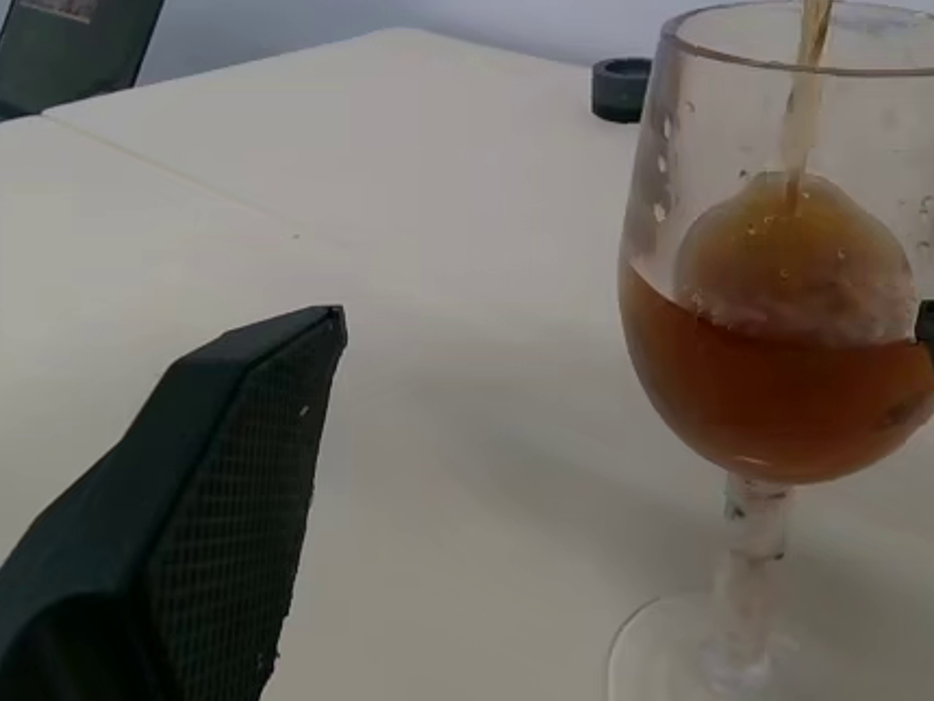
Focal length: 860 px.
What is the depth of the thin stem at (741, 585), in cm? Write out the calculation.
Real span ≈ 1.8 cm
Endpoints: (716, 582), (776, 590)
Apparent span = √((776 - 716)² + (590 - 582)²) = 61 px
Depth = focal length · real span / apparent span = 860 · 1.8 / 61 = 25.4 cm
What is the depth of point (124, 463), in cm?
6.5
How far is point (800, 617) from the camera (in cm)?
24.7
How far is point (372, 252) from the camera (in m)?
0.461
